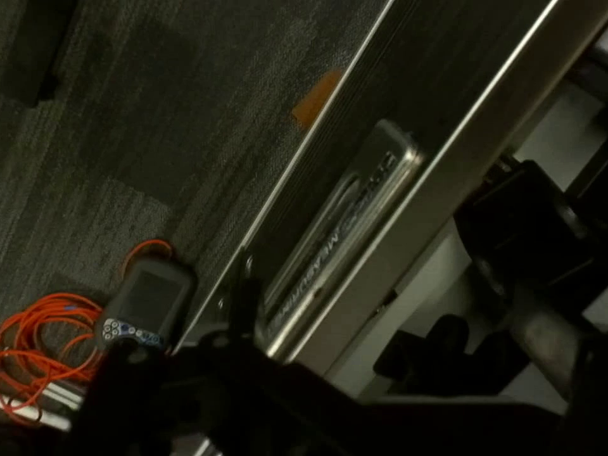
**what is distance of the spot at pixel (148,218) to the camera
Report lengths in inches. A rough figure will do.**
43 inches or so.

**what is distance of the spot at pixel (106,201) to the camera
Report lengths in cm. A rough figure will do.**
The camera is 107 centimeters from the spot at pixel (106,201).

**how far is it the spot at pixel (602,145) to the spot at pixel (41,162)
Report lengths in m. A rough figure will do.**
About 1.09 meters, straight-line.

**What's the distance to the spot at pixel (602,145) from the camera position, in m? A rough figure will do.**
Somewhere near 0.21 meters.

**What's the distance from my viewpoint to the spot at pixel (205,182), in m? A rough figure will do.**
It's about 1.06 meters away.

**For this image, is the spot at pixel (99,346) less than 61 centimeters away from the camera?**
No.

